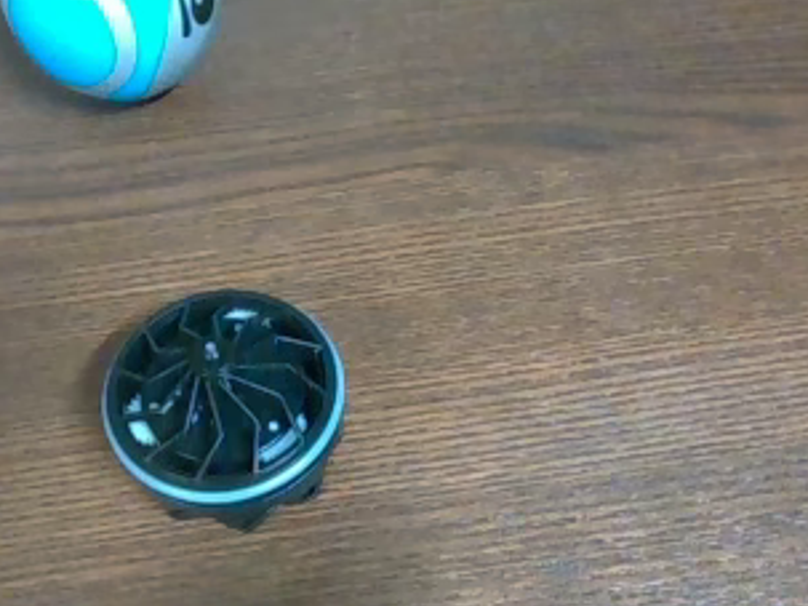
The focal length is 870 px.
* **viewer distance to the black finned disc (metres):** 0.184
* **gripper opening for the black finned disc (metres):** 0.052
